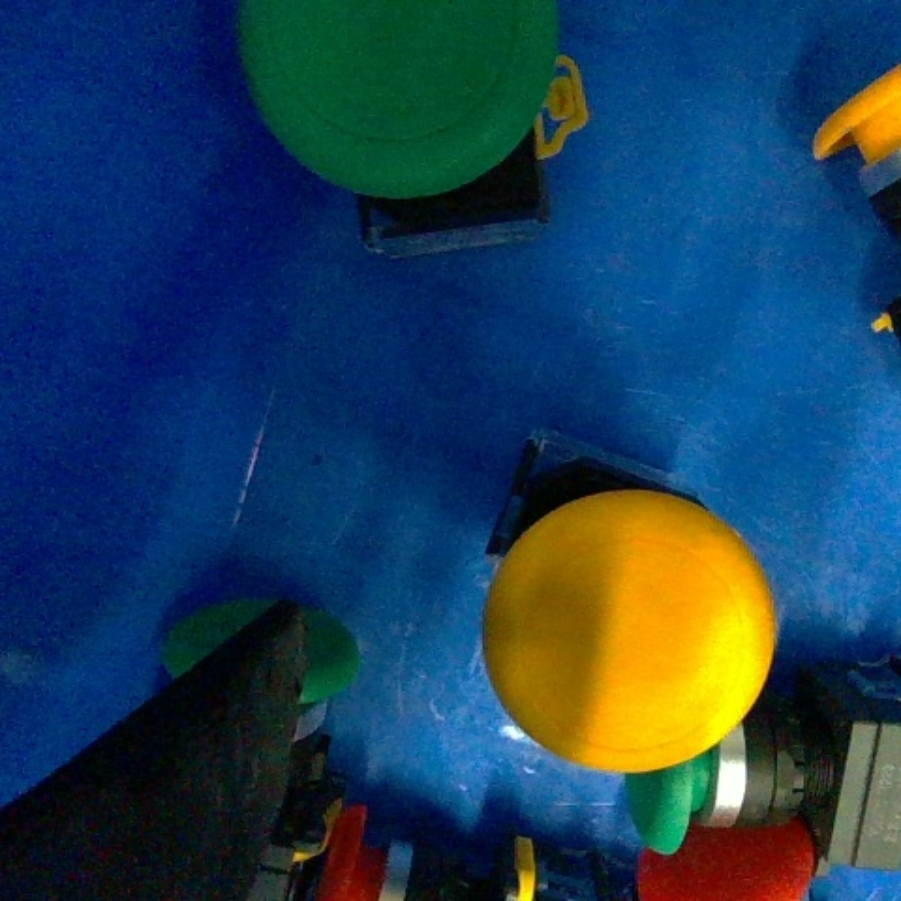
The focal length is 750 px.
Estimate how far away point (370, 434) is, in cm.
16.6
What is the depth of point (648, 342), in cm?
16.7
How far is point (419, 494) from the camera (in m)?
0.167
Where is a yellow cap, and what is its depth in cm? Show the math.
Location: (633, 624)
Opposite edges: (485, 630), (774, 630)
Apparent size = 774 − 485 = 289 px
Real size ≈ 3.7 cm
Distance = focal length × real size / apparent size = 750 × 3.7 / 289 = 9.6 cm
